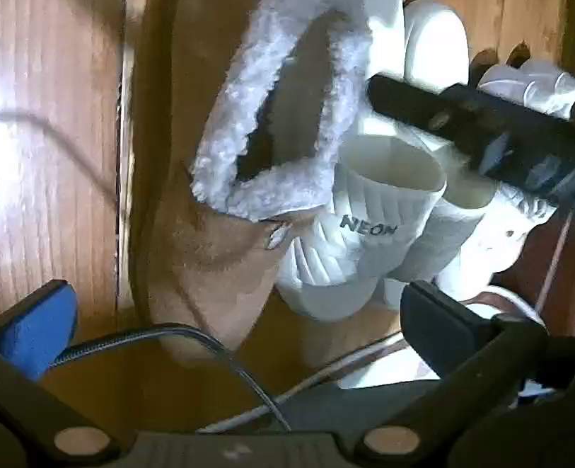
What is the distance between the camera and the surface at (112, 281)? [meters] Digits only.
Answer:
0.314
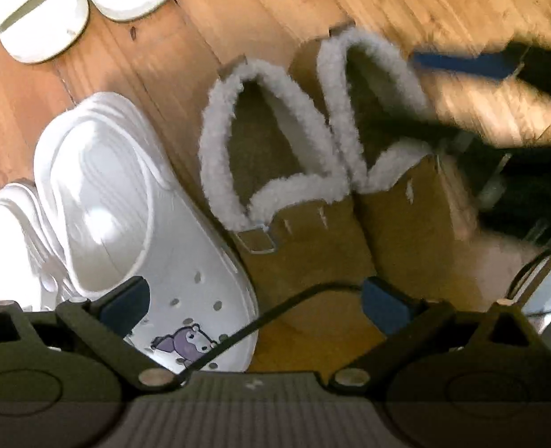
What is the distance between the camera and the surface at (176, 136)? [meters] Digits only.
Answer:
0.279
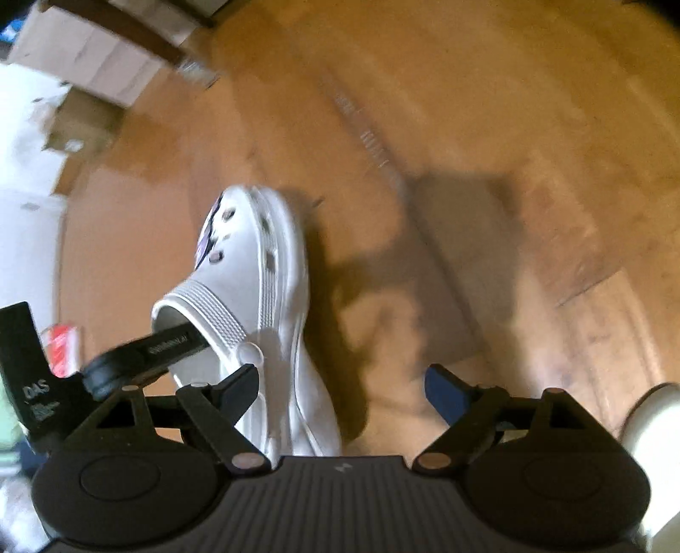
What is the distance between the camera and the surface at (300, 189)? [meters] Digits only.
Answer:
0.338
